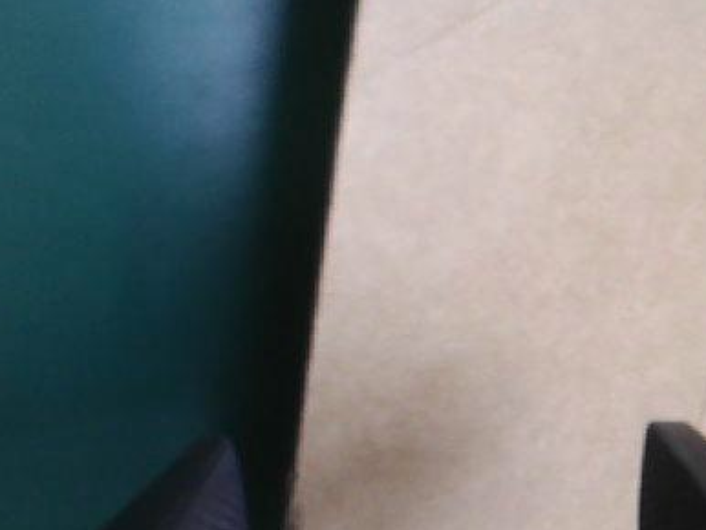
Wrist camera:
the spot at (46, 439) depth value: 15.2 cm
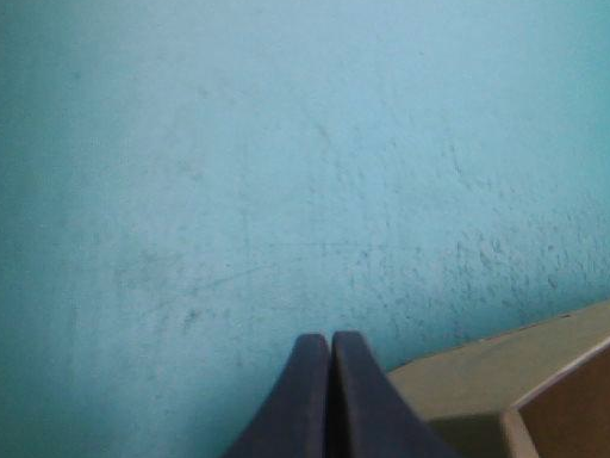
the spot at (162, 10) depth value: 35.4 cm
